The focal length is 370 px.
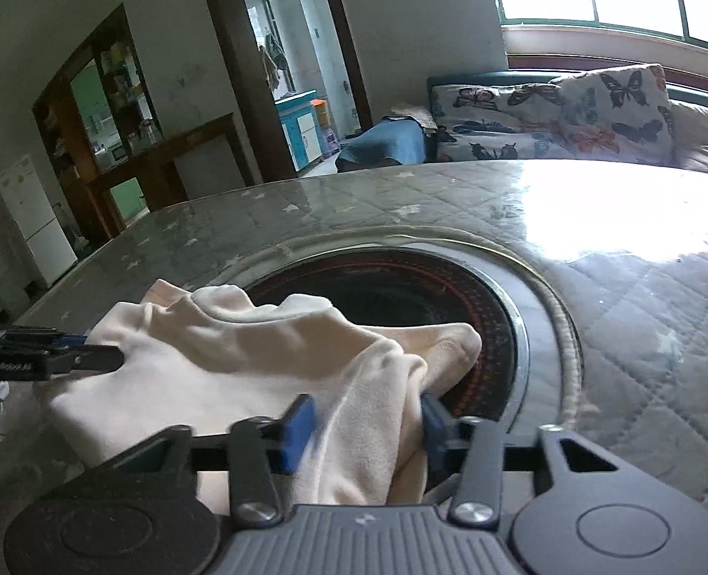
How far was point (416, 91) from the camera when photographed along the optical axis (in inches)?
70.05

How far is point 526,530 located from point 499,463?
0.025 metres

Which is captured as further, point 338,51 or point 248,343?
point 338,51

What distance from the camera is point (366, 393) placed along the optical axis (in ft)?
0.461

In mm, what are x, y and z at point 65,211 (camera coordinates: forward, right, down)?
(3388, -3461, -988)

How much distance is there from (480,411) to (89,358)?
0.257m

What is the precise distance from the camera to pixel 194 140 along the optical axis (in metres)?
1.947

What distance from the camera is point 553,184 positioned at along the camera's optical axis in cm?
34.3

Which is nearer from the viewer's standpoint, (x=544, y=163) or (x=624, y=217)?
(x=624, y=217)

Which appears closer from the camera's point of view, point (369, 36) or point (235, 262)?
point (235, 262)

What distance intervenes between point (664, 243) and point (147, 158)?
210.0 centimetres

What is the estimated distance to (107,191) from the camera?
216.1 centimetres

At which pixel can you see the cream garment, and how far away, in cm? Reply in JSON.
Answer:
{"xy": [245, 363], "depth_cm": 19.1}

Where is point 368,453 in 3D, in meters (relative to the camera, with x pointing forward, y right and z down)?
(0.120, 0.005, 0.058)

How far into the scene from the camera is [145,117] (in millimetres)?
2755

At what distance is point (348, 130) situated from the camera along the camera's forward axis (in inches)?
168.19

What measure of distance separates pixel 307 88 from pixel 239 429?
4555 millimetres

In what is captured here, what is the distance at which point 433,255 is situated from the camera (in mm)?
277

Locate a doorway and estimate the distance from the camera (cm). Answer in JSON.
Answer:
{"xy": [294, 80], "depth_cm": 386.0}

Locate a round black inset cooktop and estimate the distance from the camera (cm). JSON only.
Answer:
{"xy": [414, 288], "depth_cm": 25.0}
